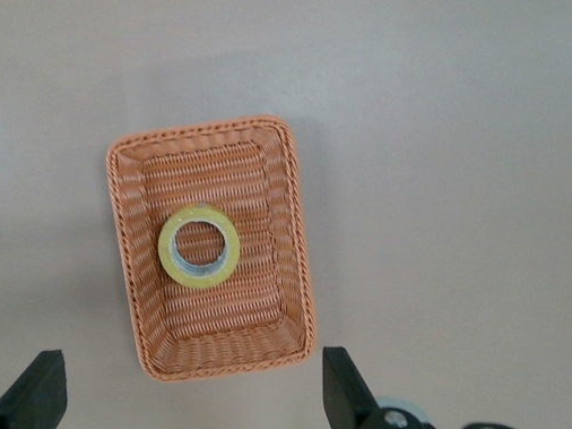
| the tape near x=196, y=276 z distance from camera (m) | 0.600 |
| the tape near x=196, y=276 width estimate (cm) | 11.0 |
